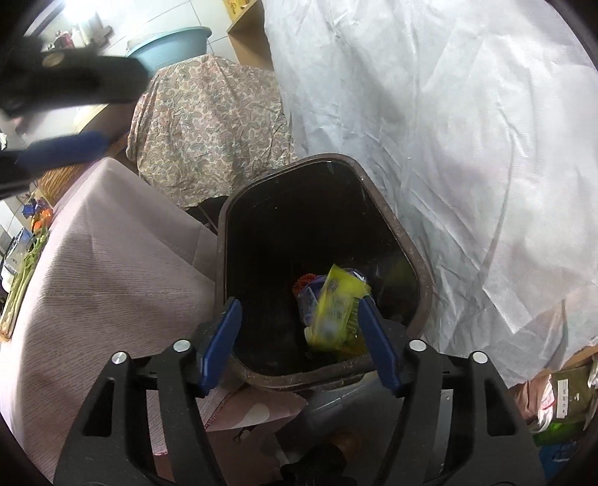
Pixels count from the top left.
### How far off is point (287,317) from whoever took this picture?
42.2 centimetres.

### How far off is point (234,148) from whoever took this picture?
70.4 centimetres.

### How far off is point (402,188) from whoever took this picture?
26.1 centimetres.

### How far off is point (409,178) from whoever took this picture?
23.4 centimetres.

### How far off is point (442,100) from whoever took this picture?
13.5 centimetres.

